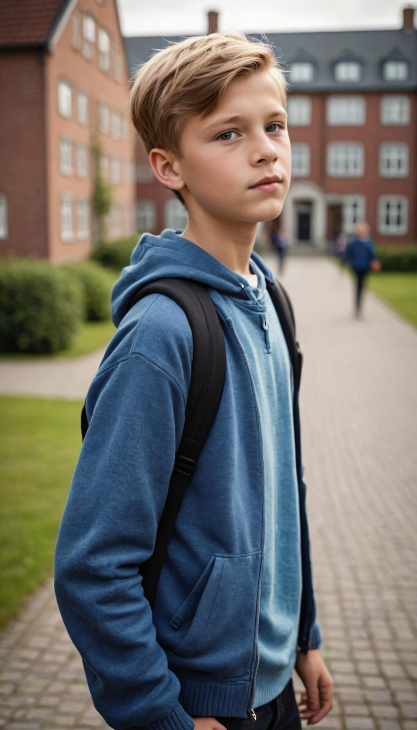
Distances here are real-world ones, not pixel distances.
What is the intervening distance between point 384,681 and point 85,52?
80.3 ft

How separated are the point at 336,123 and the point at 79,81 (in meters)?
30.2

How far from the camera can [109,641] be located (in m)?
1.32

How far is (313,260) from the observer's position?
46188mm

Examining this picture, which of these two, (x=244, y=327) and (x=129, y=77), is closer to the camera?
(x=244, y=327)

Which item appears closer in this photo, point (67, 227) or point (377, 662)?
point (377, 662)

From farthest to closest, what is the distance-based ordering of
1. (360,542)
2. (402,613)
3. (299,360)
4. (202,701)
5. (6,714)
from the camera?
(360,542) → (402,613) → (6,714) → (299,360) → (202,701)

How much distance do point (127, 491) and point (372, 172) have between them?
171 ft

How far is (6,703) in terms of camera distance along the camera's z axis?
3273 millimetres

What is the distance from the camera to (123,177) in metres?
40.2

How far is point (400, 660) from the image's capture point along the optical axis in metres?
3.68

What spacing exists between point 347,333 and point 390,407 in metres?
6.42

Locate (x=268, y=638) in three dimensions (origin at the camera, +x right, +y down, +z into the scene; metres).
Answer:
(0.14, 0.63, 1.65)

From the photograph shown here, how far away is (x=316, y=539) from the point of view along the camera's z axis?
5.33 metres

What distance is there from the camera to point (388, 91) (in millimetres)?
49500

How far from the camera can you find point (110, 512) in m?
1.33

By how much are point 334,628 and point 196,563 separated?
114 inches

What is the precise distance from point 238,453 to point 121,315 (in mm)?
409

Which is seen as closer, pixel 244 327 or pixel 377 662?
pixel 244 327

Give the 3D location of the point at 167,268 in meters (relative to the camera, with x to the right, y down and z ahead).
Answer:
(-0.09, -0.21, 1.54)

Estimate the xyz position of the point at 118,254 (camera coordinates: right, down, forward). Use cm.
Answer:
(-384, -473, 3044)

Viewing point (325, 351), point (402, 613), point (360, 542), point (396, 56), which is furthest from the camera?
point (396, 56)

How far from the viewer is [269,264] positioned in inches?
1560
